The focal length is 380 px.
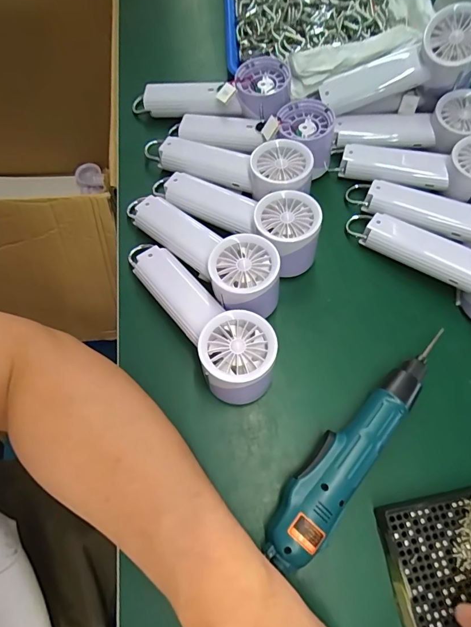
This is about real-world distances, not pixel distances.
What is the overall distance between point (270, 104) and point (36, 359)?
1.163 feet

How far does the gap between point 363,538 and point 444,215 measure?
0.326m

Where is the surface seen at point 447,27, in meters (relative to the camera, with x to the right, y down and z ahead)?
(0.218, -0.294, 0.379)

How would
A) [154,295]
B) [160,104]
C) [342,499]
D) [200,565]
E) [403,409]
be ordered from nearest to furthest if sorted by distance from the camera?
[200,565]
[342,499]
[403,409]
[154,295]
[160,104]

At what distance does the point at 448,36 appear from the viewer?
14.87 inches

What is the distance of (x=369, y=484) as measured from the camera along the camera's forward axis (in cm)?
33.1

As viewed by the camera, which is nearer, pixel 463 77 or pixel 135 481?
pixel 135 481

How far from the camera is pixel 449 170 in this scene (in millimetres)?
400

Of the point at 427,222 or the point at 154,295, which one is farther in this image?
the point at 427,222

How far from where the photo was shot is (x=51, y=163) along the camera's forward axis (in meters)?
0.984

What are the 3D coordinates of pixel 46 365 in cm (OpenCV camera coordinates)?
(-14.2, 3.9, 29.0)

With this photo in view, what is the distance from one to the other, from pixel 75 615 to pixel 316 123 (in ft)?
1.854

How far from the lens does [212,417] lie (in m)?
0.346

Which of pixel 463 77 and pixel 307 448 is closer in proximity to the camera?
pixel 307 448

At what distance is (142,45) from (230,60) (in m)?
0.221

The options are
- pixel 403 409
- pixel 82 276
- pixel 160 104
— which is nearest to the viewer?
pixel 403 409

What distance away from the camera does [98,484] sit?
0.261 m

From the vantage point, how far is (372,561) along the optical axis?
315 millimetres

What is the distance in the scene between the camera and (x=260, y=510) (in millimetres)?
317

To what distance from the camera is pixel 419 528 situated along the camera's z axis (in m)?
0.303

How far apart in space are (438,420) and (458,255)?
0.158 metres

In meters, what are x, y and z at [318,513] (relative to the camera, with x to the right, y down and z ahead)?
(0.063, 0.151, 0.287)

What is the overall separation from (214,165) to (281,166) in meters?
0.078
